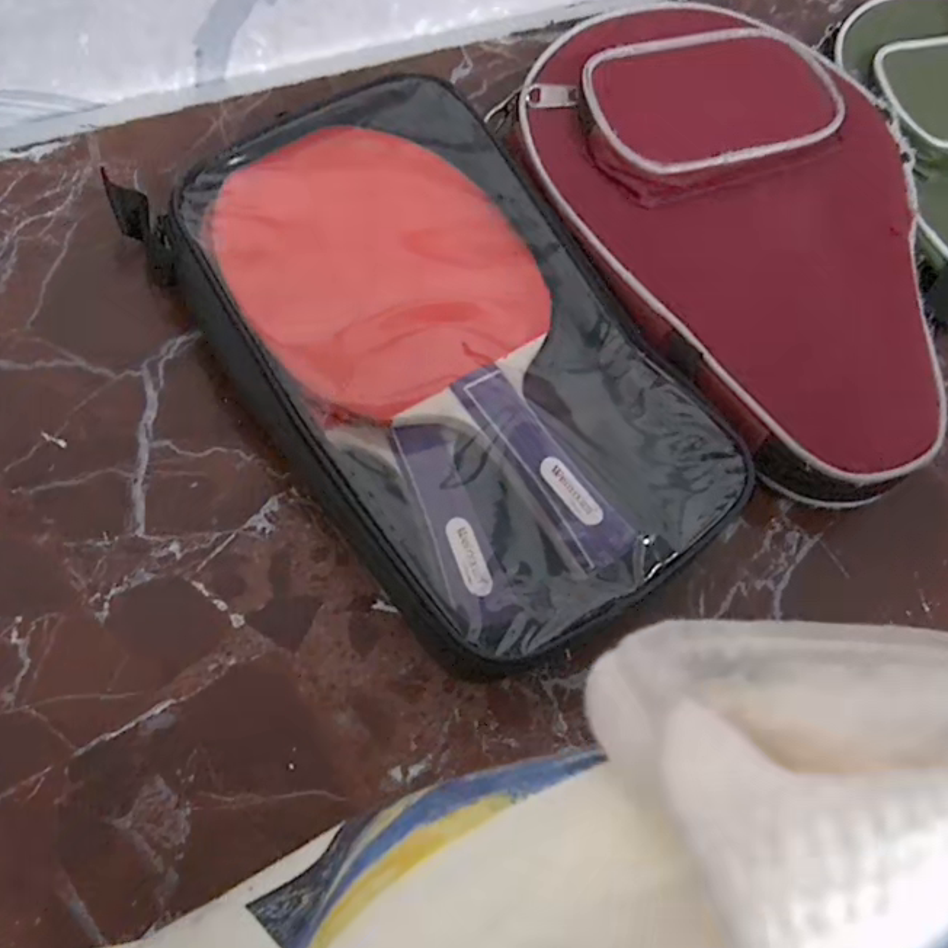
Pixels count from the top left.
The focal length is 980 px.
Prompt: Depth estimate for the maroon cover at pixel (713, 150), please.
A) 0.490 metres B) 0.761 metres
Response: A)

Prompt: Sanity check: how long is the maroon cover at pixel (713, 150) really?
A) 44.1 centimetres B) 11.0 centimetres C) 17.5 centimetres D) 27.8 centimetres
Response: D)

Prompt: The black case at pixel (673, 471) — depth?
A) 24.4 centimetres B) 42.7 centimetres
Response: B)

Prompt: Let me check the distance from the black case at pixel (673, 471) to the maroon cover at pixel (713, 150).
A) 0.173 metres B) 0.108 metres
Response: A)

